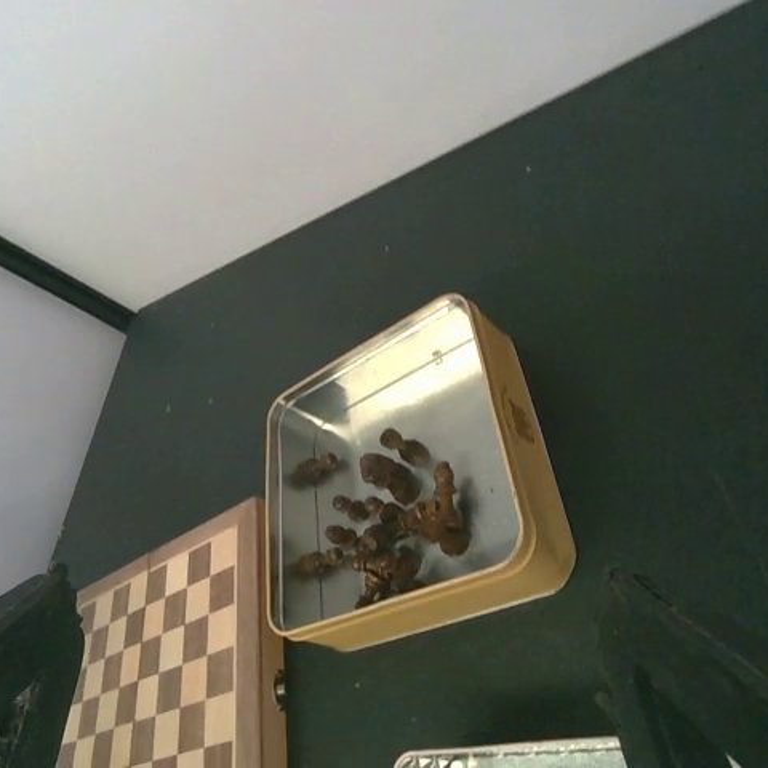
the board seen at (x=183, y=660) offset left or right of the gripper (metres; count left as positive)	+0.113
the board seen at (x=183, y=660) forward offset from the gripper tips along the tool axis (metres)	0.267
